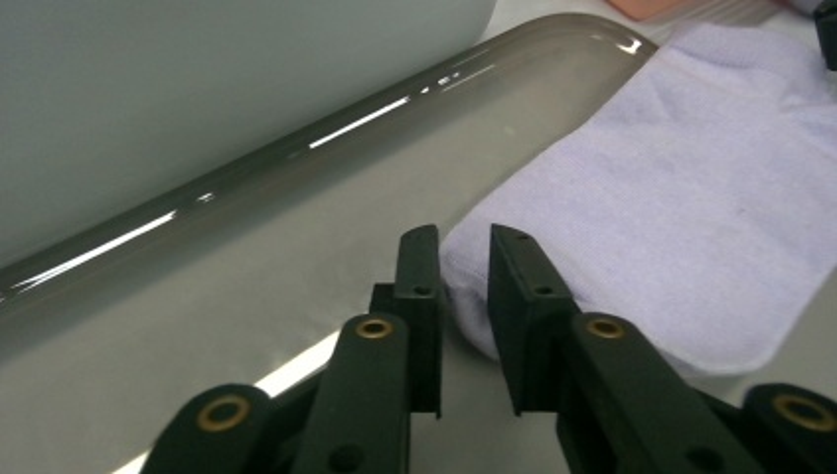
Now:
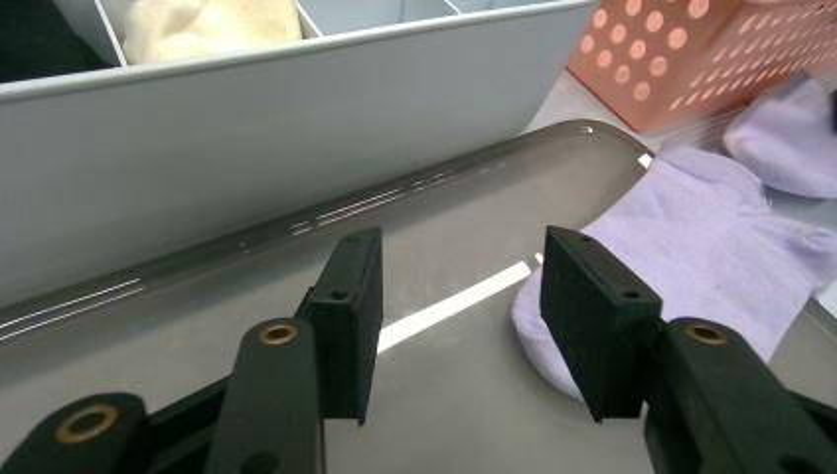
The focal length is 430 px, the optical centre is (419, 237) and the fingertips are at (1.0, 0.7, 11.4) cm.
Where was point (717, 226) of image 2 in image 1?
[746, 127]
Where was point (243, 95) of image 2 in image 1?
out of view
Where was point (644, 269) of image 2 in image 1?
[634, 193]
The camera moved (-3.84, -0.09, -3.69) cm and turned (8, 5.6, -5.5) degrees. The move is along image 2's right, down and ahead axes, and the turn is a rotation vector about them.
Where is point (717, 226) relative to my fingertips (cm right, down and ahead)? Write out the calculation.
Match in image 1: (746, 127)
Lens distortion: small
Without the rotation = (746, 127) rotated by (-8, -5.6, 5.5) degrees = (684, 221)
Shift in x = 684 - 717 = -33 px
Pixels from centre = 684 - 419 = 265 px
Depth = (focal length × move right - pixels from centre × move ahead) / shift = (430 × (-3.84) - 265 × (-3.69)) / (-33) = (-1651.2 - (-977.85)) / (-33) = -673.35 / (-33) = 20.4 cm
Right of the camera ≈ 14.3 cm
Down from the camera ≈ -0.5 cm
Offset = (right, down, depth) - fingertips = (14.3, -0.5, 20.4) - (1.0, 0.7, 11.4) = (13.3, -1.2, 9.0) cm
If I closed now, would that point be between the fingertips? no
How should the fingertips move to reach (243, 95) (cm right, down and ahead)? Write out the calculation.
Match in image 1: out of view, so can't triangulate
Depth by eye ≈ 11.1 cm
Right of the camera = (x - centre x) × depth / focal length = (243 - 419) × 11.1 / 430 = -4.5 cm
Down from the camera = (y - centre y) × depth / focal length = (95 - 237) × 11.1 / 430 = -3.7 cm
Offset = (right, down, depth) - fingertips = (-4.5, -3.7, 11.1) - (1.0, 0.7, 11.4) = (-5.5, -4.4, -0.3) cm
If I closed now, would that point be between the fingertips? no
